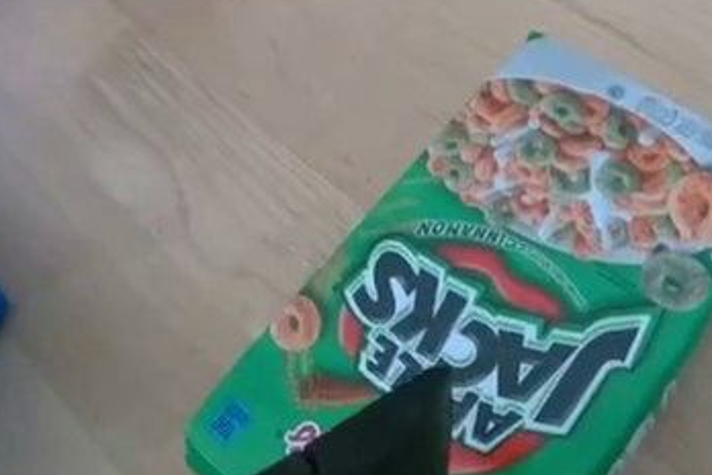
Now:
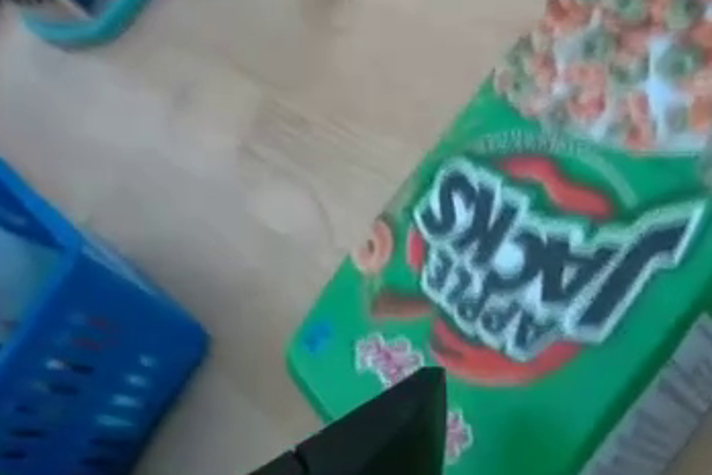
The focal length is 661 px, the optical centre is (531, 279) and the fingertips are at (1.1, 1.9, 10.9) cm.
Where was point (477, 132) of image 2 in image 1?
[414, 213]
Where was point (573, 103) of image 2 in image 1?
[517, 201]
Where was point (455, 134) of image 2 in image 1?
[387, 209]
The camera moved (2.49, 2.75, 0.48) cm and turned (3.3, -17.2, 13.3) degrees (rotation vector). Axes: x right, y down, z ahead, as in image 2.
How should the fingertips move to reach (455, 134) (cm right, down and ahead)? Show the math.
Match in image 1: (387, 209)
Lens distortion: small
Corrected for the turn = (387, 209) rotated by (-3.3, 17.2, -13.3) degrees = (579, 260)
Disparity in y = 260 − 134 = 126 px
Pixels from centre = 260 − 279 = -19 px
Depth = (focal length × move down − pixels from centre × move ahead) ÷ disparity = (661 × 2.75 − (-19) × 0.48) ÷ 126 = (1817.75 − (-9.12)) ÷ 126 = 1826.87 ÷ 126 = 14.5 cm
Right of the camera = (x − centre x) × depth ÷ focal length = (455 − 531) × 14.5 ÷ 661 = -1.7 cm
Down from the camera = (y − centre y) × depth ÷ focal length = (134 − 279) × 14.5 ÷ 661 = -3.2 cm
Offset = (right, down, depth) − fingertips = (-1.7, -3.2, 14.5) − (1.1, 1.9, 10.9) = (-2.8, -5.1, 3.6) cm
Between the fingers? no
